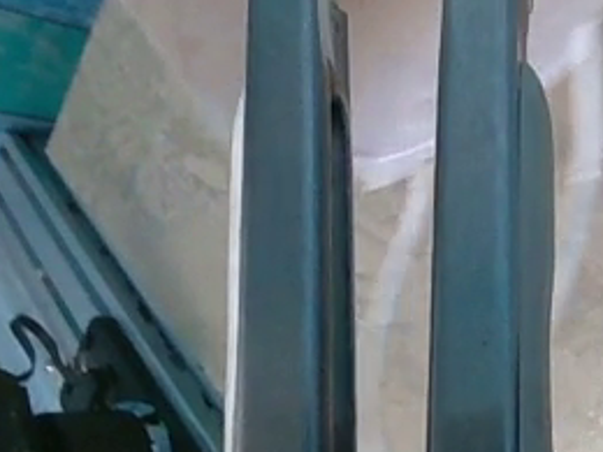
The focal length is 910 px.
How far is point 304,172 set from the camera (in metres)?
0.085

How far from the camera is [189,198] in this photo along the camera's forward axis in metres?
0.525

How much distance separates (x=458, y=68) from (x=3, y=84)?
663 millimetres

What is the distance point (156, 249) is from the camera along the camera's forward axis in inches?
21.42

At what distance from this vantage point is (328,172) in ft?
0.282

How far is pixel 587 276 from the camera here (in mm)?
325

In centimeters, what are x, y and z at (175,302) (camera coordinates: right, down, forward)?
(-7.0, 4.3, 52.3)

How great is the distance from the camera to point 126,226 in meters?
0.572

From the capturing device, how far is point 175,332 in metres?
0.520

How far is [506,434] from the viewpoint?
0.253ft

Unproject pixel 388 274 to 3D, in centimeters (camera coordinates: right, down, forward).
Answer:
(3.9, 2.1, 40.1)

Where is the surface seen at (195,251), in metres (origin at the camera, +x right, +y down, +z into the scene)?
(-0.057, 0.014, 0.513)

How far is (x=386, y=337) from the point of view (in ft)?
1.308

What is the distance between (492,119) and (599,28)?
27.4 cm
